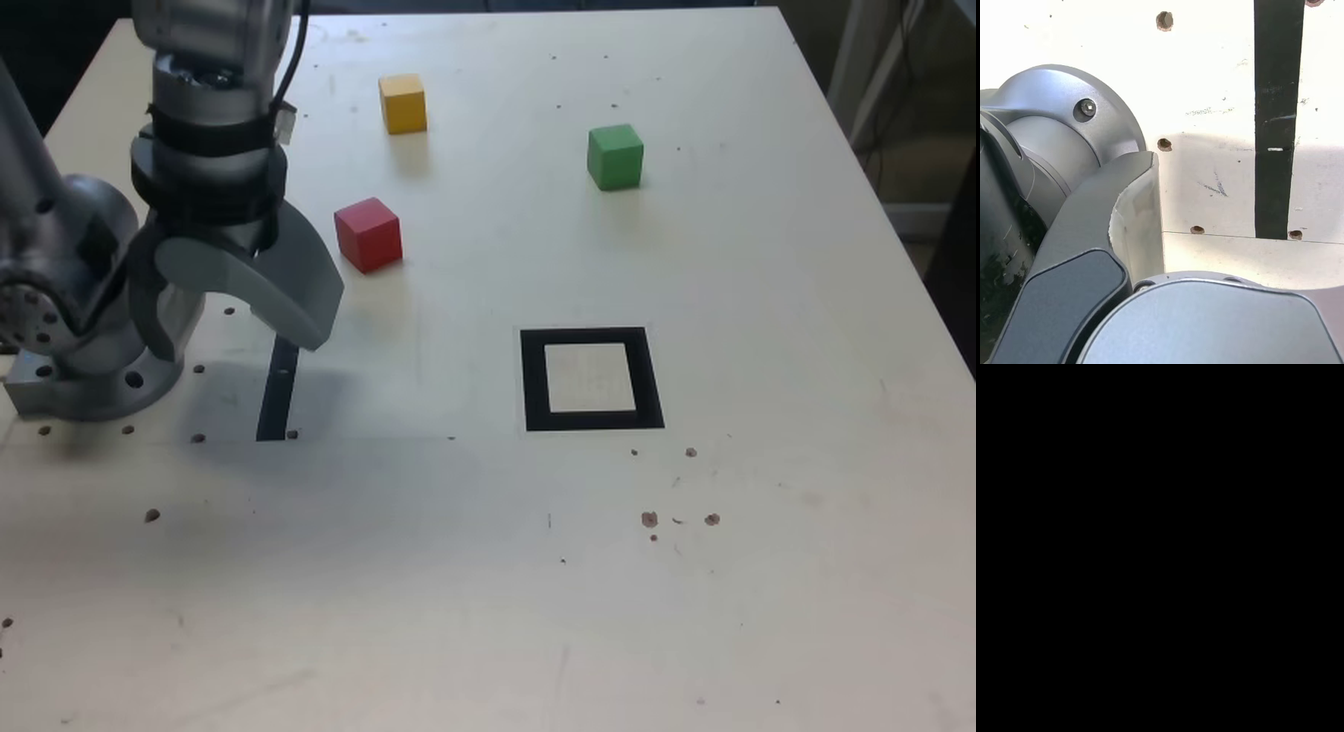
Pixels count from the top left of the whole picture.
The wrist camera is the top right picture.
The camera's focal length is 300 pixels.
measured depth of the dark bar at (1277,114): 15 centimetres
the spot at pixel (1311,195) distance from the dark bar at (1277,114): 6 centimetres
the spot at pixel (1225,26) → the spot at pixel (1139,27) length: 4 centimetres
